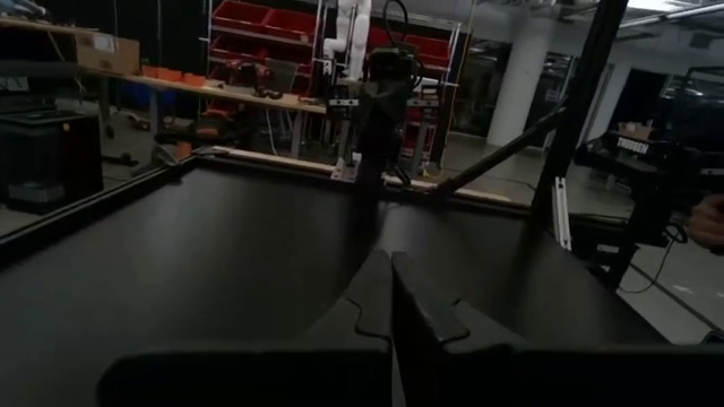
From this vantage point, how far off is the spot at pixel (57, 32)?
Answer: 2549 mm.
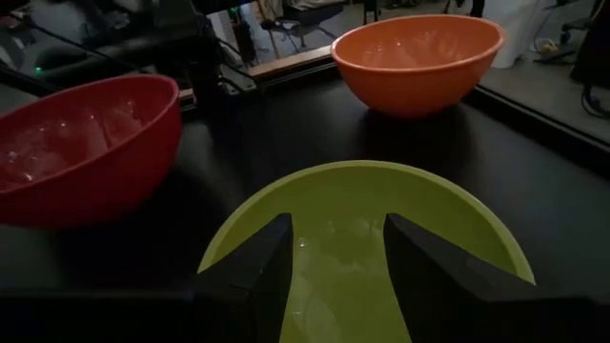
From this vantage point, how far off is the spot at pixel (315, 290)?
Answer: 247 mm.
